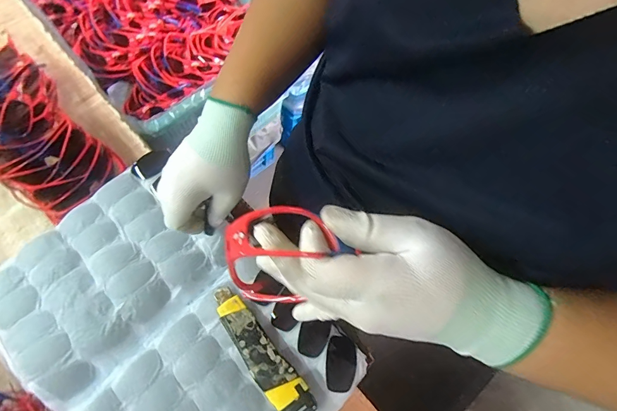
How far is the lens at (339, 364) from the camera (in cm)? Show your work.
Opposite edges: (341, 334), (341, 393)
Physical size: about 6.5 cm
Size in pixels = 393 - 334 = 59 px
Focal length: about 360 px
Depth = focal length * physical size / size in pixels = 360 * 6.5 / 59 = 39.7 cm
